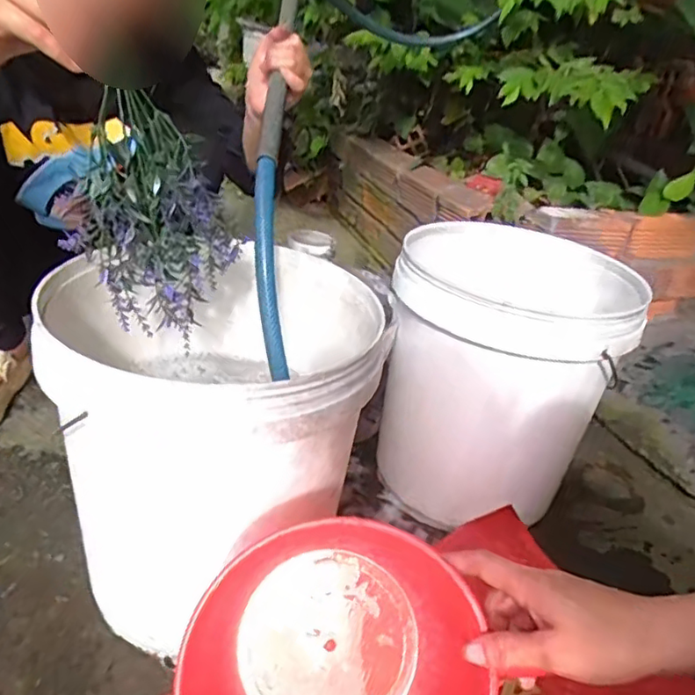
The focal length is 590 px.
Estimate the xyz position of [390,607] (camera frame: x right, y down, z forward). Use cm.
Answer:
(3.3, 20.0, 45.2)

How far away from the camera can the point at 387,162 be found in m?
1.42

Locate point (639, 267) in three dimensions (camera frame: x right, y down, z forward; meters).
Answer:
(0.624, -0.171, 1.265)

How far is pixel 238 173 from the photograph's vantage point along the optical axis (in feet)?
2.84

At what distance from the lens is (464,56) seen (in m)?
1.12

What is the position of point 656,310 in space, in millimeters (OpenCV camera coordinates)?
(696, -83, 1331)

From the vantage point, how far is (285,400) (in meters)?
0.43

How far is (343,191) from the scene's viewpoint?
5.885 feet

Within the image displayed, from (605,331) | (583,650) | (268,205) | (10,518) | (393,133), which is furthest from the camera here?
(393,133)

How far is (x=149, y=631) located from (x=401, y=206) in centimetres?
105.0

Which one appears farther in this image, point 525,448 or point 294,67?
point 525,448

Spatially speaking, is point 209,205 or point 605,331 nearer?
point 209,205

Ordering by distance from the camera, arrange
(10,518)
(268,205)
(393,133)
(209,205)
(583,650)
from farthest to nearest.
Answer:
(393,133) → (10,518) → (268,205) → (209,205) → (583,650)

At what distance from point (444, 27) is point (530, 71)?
1.087 feet

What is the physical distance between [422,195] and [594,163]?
505 millimetres

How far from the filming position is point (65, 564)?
67.2 cm

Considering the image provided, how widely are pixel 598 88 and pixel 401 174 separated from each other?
462 mm

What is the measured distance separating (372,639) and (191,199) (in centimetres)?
36.8

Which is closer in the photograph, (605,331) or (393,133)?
(605,331)

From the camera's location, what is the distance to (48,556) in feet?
2.23

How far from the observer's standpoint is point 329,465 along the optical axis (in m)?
0.52

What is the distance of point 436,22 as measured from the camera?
51.16 inches

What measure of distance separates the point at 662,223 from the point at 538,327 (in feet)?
2.60
